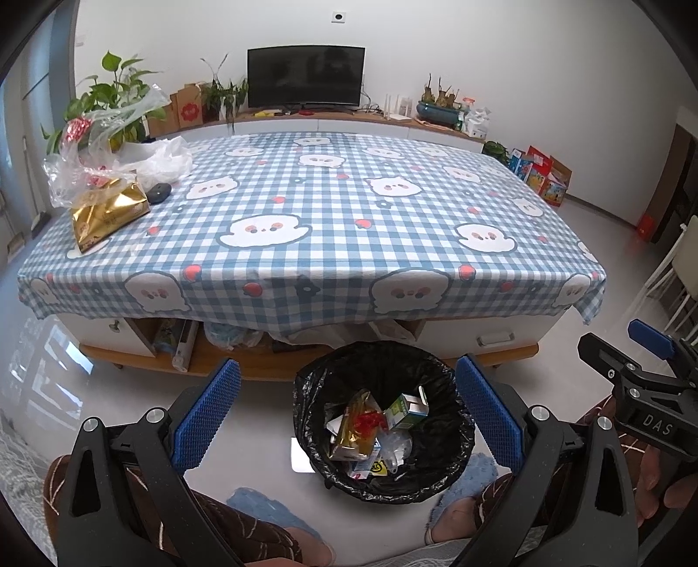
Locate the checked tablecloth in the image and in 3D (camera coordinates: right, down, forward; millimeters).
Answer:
[349,244], at (4, -53, 338)

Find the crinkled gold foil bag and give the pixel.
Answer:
[107,214]

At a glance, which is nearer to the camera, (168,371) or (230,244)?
(230,244)

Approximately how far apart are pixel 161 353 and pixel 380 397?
20.28 inches

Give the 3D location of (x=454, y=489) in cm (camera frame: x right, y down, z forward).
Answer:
(25.1, 47.3, 45.7)

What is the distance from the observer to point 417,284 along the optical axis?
32.5cm

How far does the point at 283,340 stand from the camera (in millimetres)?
513

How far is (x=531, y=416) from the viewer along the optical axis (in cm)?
6.2

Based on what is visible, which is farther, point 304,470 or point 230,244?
point 304,470

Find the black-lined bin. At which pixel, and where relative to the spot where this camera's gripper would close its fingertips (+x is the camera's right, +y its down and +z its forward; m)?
[436, 371], offset (0.164, 0.120, 0.323)

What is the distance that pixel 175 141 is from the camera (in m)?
0.468

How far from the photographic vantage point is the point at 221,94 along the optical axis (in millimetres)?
1207

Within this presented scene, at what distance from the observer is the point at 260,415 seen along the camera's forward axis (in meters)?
0.598

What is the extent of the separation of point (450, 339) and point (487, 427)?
0.461 meters

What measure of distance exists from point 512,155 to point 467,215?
80.66 inches

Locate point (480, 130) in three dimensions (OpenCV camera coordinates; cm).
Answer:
(92.3, -107.5, 145.1)

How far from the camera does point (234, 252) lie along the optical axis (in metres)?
0.311

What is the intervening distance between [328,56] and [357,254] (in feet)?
5.311

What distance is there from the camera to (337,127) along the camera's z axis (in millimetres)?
1440

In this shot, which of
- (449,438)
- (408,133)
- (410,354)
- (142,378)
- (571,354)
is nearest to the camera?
(449,438)
